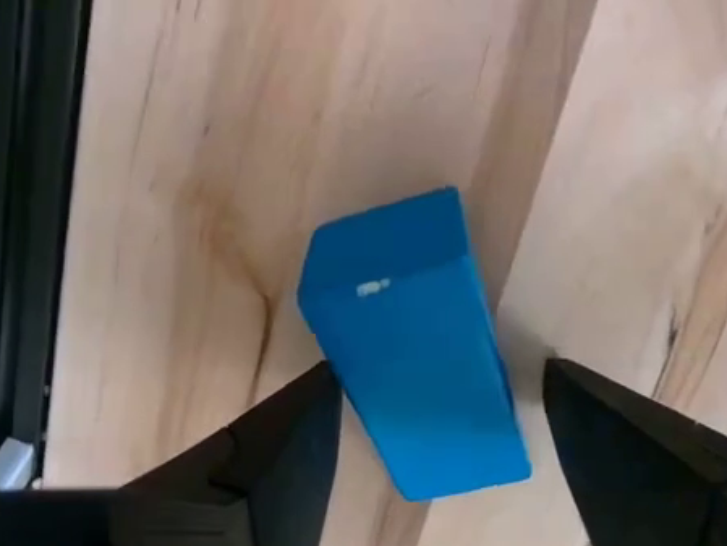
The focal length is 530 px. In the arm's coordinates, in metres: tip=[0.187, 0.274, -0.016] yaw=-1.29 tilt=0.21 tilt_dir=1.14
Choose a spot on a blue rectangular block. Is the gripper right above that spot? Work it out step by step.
Blue rectangular block: pixel (418, 373)
Going straight down, the gripper lands at: (454, 379)
Error right in the image ≈ -0.005 m
Error up in the image ≈ 0.010 m
Image right, in the arm's axes = (cos(yaw), sin(yaw)) = (cos(-1.29), sin(-1.29)) = (0.277, -0.961)
Image up, in the arm's axes = (-sin(yaw), cos(yaw)) = (0.961, 0.277)
Move = error right · image right + error up · image up = -0.005 · (0.277, -0.961) + 0.010 · (0.961, 0.277) = (0.008, 0.008) m
Target = tip + move = (0.187, 0.274) + (0.008, 0.008) = (0.195, 0.282) m
Length of the move = √(0.008² + 0.008²) = 0.011 m
Lined up (within 0.02 m)? 0.011 < 0.02, so yes
